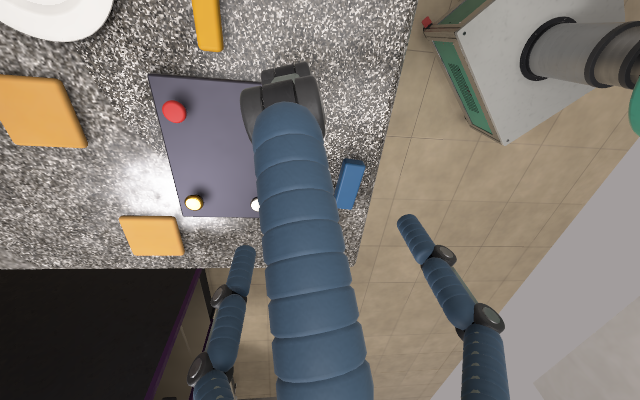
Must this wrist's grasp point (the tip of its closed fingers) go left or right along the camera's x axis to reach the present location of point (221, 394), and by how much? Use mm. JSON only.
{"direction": "left", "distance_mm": 41}

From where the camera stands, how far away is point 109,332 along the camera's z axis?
1.23 meters

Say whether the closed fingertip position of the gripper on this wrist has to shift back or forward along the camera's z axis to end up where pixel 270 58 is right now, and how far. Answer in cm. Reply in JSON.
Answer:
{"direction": "forward", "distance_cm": 15.1}

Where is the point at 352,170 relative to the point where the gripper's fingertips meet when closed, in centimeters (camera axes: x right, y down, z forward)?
(5.3, -4.4, 22.4)

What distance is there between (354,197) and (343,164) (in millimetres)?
61

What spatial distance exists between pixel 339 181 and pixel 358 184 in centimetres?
3.1

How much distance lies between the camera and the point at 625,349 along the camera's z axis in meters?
2.63

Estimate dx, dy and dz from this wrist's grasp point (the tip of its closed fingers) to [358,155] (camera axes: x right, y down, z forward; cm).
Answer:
(6.4, -7.0, 23.7)

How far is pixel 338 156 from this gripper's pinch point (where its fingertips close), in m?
0.25

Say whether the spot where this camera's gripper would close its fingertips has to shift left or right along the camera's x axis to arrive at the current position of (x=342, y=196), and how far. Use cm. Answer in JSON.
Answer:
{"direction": "right", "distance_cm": 3.9}

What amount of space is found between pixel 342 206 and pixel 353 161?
0.08 metres

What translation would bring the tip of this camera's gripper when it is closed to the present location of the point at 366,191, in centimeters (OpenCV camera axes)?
(8.4, -1.3, 27.7)

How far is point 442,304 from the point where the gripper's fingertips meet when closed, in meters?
0.10

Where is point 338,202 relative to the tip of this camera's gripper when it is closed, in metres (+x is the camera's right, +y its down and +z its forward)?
(0.033, 0.006, 0.255)

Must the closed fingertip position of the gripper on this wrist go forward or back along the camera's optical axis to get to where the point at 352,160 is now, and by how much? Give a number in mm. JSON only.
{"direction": "forward", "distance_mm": 231}

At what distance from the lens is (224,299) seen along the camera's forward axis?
156mm

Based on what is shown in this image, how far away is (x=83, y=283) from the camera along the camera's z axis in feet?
4.70

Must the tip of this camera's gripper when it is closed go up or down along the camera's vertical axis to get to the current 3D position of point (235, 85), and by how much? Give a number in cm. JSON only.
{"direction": "up", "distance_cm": 14.5}

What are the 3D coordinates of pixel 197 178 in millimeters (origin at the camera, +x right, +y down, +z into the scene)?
(-189, -33, 395)

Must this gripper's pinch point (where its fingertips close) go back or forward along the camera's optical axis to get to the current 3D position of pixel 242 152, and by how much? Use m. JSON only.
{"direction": "forward", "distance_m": 0.202}
